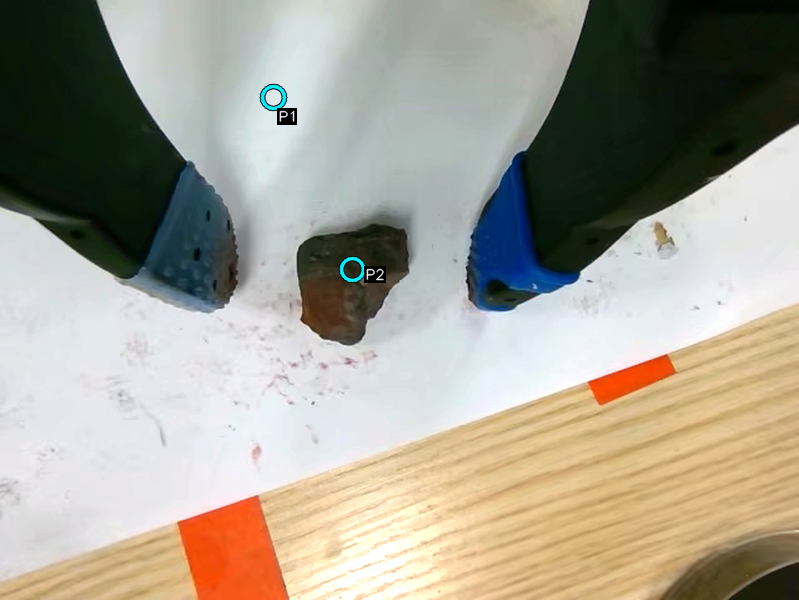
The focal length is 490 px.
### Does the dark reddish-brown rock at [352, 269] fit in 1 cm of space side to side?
no

